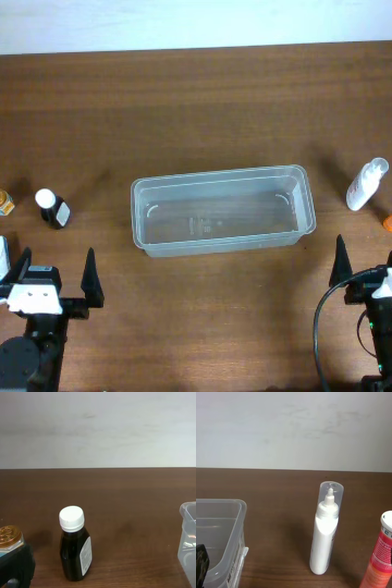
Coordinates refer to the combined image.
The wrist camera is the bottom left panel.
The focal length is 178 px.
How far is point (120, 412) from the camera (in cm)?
54.0
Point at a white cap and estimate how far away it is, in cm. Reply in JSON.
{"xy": [72, 519], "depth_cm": 21.1}
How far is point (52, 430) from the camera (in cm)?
55.0
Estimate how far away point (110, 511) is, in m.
0.41
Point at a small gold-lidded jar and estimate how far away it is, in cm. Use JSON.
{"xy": [6, 540], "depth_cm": 25.5}
